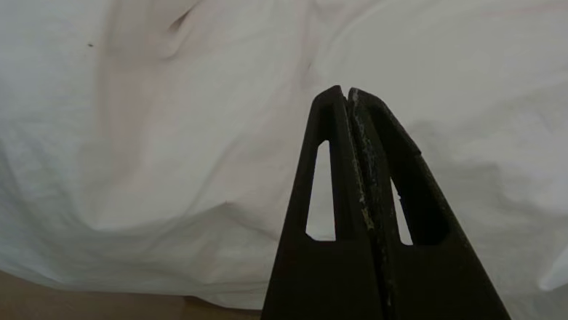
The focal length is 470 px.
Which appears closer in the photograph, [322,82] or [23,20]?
[23,20]

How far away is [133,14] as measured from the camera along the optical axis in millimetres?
288

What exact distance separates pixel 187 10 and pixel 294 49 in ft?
0.293

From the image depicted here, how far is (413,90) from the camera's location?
0.310 metres

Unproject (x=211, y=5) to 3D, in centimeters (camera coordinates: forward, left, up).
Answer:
(35.6, 5.6, 11.9)

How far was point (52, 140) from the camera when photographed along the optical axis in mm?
260

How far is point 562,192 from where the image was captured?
0.969 ft

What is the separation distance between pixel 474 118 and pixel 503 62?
48 millimetres

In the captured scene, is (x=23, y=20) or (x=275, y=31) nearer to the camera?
(x=23, y=20)

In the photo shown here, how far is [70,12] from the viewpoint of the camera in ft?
0.852

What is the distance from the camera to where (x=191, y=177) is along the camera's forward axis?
32.0cm

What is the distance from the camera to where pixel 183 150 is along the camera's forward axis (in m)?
0.329

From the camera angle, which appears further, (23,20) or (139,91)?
(139,91)

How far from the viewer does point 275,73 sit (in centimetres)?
33.3

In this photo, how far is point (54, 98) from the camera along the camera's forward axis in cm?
26.1

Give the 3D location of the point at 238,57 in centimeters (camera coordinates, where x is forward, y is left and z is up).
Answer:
(34.0, 3.3, 7.5)

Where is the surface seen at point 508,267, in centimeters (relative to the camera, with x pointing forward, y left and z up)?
(32.4, -15.7, -7.5)

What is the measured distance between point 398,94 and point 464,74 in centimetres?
4.8

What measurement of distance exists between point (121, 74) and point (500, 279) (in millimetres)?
290

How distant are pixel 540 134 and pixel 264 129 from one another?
185 millimetres

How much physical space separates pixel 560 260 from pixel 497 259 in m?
0.040
